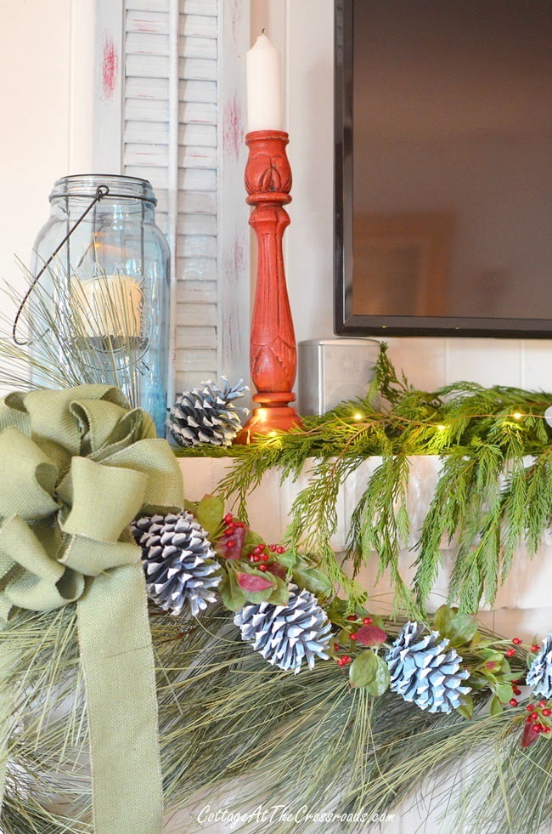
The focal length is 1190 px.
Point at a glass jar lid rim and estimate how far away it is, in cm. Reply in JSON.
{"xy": [106, 179], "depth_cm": 119.0}
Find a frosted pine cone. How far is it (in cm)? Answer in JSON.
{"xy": [177, 562], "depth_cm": 98.9}
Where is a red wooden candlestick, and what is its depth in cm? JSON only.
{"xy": [269, 288], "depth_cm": 123.1}
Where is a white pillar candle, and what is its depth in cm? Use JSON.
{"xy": [263, 86], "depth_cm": 120.6}
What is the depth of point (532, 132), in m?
1.382
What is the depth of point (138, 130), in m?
1.337
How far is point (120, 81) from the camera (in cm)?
133.4
